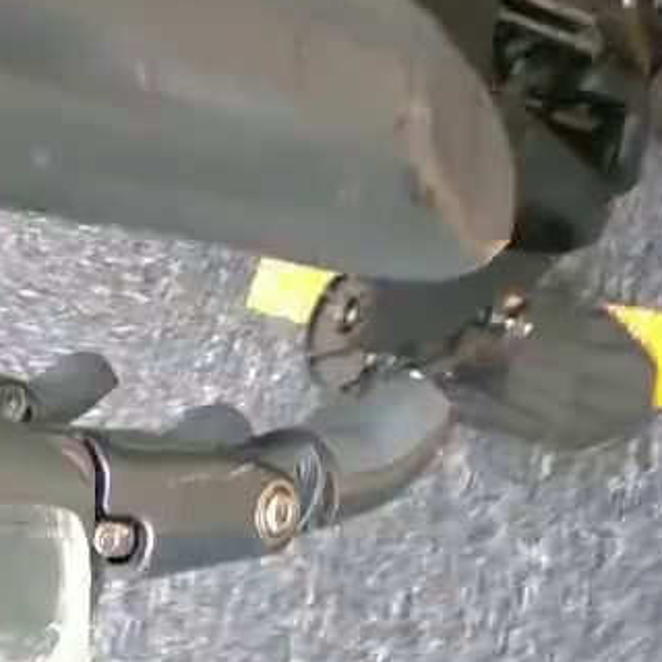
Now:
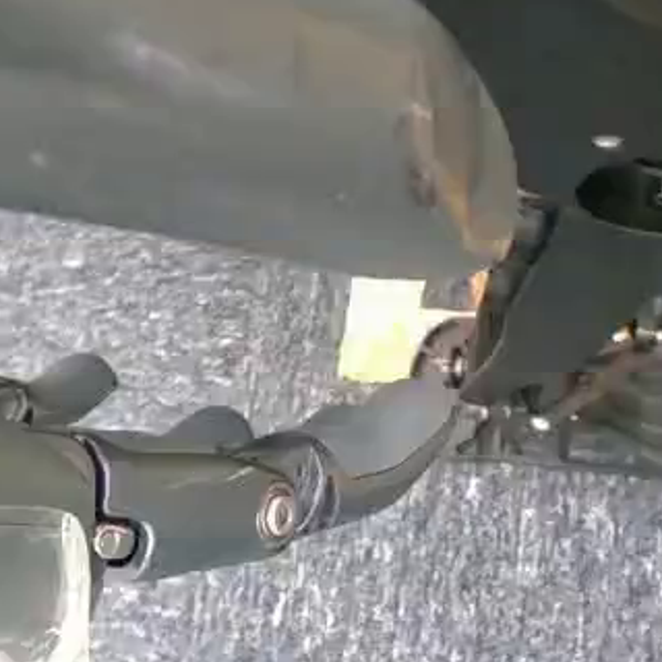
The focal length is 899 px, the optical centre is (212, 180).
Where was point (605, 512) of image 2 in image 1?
[464, 459]
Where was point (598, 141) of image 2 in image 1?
hidden
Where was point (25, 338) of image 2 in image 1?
out of view
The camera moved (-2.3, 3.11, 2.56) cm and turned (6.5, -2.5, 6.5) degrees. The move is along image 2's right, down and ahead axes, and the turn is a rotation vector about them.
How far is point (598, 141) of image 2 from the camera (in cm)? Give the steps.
Same point in image 1: hidden, so can't triangulate
Depth by eye ≈ 22.7 cm
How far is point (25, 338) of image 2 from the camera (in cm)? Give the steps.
Same point in image 1: out of view, so can't triangulate
Depth by eye ≈ 99.2 cm
